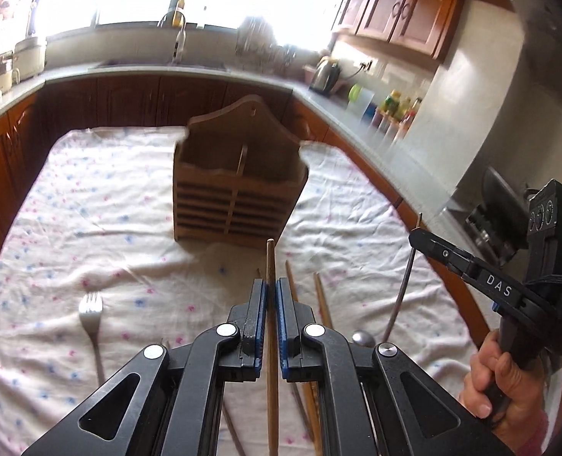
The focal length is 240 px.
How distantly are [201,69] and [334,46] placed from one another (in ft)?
4.289

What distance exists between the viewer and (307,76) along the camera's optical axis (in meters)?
1.439

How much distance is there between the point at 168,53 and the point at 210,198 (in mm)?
1614

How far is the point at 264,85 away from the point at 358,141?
0.665 metres

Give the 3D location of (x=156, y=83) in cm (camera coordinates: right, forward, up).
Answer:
(-60.4, 88.6, 71.3)

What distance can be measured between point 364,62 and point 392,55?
30.1 centimetres

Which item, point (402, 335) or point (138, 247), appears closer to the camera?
point (138, 247)

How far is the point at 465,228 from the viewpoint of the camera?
549 mm

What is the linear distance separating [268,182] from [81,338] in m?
0.271

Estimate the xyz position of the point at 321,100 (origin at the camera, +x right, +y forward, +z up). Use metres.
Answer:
(0.220, 1.106, 0.668)

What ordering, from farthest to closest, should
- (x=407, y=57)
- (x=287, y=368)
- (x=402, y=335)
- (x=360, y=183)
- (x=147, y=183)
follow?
(x=407, y=57) > (x=360, y=183) > (x=147, y=183) > (x=402, y=335) > (x=287, y=368)

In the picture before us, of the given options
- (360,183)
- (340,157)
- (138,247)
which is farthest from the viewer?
(340,157)

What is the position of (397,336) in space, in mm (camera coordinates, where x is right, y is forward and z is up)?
(172, 291, -159)

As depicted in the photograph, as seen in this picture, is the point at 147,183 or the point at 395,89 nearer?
the point at 147,183

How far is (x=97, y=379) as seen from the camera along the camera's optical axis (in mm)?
139

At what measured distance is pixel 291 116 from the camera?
1.174 metres

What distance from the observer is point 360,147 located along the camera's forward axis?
732 mm

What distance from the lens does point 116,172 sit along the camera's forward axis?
34.4 centimetres

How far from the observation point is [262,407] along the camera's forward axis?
18.4 cm

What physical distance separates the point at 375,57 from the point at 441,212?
130.4 cm

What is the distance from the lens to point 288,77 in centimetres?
144.9

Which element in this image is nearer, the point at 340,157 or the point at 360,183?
the point at 360,183

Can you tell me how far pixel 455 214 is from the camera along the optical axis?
0.580 m
